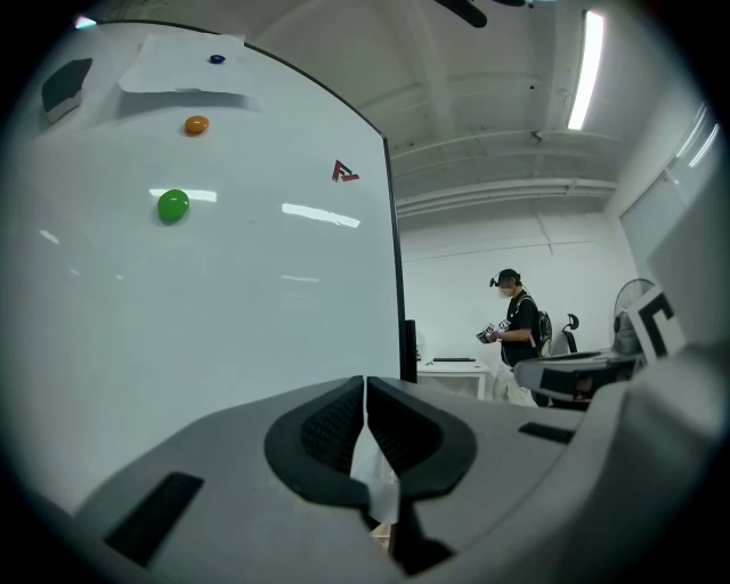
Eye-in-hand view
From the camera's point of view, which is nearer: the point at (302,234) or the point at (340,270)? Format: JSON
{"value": "point at (302,234)"}
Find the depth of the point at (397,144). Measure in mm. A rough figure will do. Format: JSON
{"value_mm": 2210}
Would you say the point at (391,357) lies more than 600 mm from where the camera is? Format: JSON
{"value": false}
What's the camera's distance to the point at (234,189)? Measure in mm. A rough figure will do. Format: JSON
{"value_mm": 141}
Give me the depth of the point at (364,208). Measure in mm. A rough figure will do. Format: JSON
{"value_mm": 296}
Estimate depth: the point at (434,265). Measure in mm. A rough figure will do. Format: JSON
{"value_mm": 2409}
